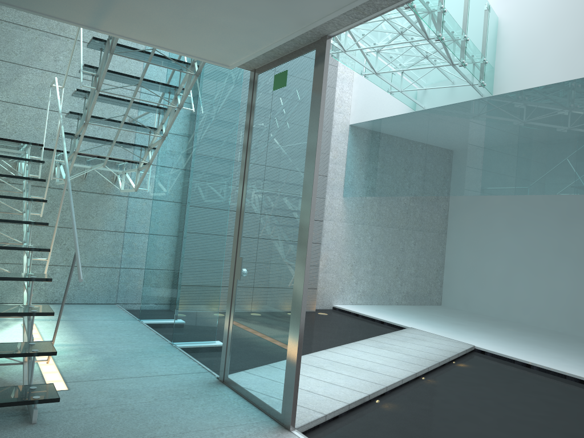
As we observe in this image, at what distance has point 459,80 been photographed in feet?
19.1

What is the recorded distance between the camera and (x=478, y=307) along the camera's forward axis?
26.0ft

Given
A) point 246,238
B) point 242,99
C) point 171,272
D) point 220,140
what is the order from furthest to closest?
point 171,272 > point 220,140 > point 242,99 > point 246,238

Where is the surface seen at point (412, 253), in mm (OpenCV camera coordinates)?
(1938, 840, 8161)

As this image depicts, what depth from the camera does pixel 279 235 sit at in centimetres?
285

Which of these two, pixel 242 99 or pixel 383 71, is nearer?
pixel 242 99

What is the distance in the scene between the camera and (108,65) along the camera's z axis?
140 inches

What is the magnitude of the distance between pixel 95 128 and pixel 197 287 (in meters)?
2.71

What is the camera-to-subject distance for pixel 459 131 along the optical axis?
5.74 meters

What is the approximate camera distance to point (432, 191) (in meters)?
5.98

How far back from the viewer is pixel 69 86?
17.7 ft

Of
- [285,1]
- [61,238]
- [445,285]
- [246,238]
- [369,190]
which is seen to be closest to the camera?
[285,1]

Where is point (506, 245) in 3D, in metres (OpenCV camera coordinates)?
(3.24, 0.67, 7.64)

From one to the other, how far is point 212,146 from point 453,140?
10.4ft

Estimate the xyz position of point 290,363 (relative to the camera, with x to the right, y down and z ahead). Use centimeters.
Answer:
(-1, 84, 262)

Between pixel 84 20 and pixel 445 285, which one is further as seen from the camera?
pixel 445 285

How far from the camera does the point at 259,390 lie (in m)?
2.84

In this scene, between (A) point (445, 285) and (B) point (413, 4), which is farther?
(A) point (445, 285)

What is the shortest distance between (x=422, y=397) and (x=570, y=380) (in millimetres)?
1782

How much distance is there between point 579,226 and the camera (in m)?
6.75

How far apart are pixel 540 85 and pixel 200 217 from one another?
140 inches

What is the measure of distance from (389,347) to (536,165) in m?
2.26

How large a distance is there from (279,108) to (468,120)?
3.35m
